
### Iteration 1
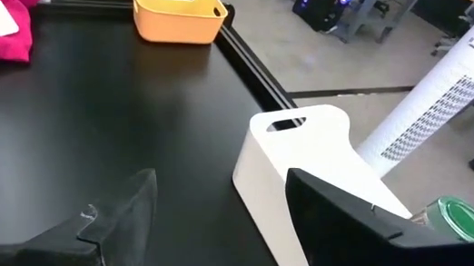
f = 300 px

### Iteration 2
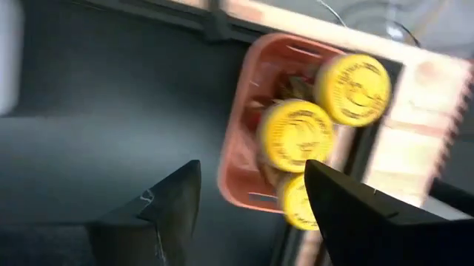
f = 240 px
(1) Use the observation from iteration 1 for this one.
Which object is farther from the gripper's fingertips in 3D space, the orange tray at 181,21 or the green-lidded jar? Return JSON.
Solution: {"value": "orange tray"}
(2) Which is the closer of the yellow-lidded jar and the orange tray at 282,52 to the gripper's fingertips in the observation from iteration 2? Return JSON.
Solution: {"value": "yellow-lidded jar"}
